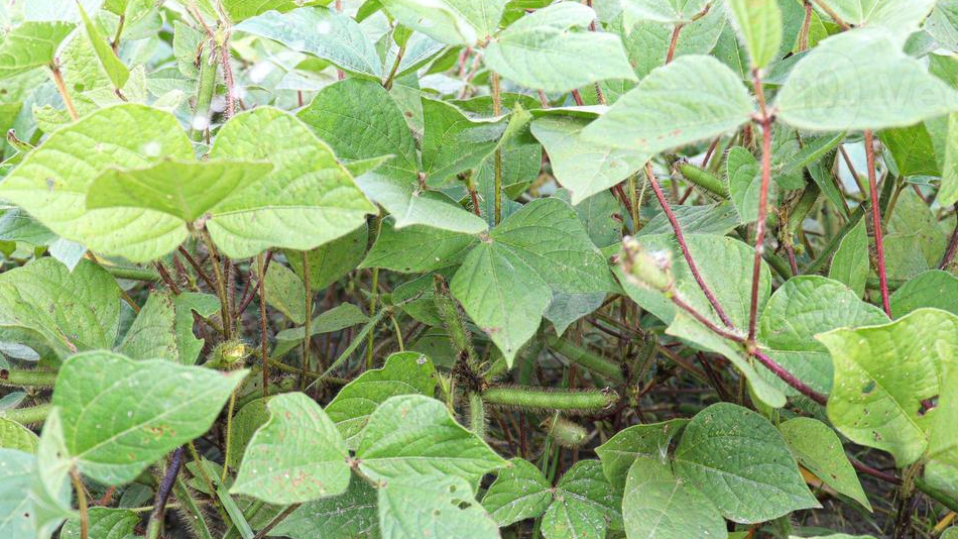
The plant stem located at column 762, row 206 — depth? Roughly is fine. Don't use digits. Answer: forty-seven centimetres
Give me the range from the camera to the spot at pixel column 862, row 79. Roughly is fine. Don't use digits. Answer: forty-four centimetres
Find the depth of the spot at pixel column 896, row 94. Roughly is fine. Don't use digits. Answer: forty-three centimetres
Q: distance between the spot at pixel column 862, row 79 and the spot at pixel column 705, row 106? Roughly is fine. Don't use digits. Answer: five centimetres
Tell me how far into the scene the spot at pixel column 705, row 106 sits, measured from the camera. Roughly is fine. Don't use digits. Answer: forty-five centimetres
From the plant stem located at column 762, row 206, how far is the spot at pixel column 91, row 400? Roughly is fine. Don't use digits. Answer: twenty-six centimetres
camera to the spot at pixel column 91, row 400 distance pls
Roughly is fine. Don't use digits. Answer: forty-five centimetres
